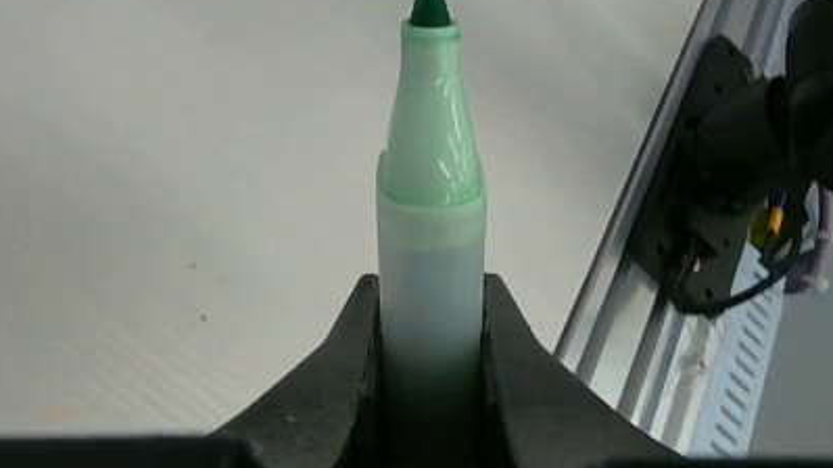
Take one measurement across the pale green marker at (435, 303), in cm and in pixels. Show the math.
True size ≈ 1.3 cm
Endpoints: (381, 303), (481, 303)
Apparent size = 481 − 381 = 100 px
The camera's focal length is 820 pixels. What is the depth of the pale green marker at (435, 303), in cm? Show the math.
Distance = focal length × true size / apparent size = 820 × 1.3 / 100 = 10.7 cm
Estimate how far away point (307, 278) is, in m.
0.340
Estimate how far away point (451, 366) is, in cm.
10.9
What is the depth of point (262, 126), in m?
0.352
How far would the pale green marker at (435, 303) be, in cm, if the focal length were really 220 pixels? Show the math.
Distance = focal length × true size / apparent size = 220 × 1.3 / 100 = 2.9 cm
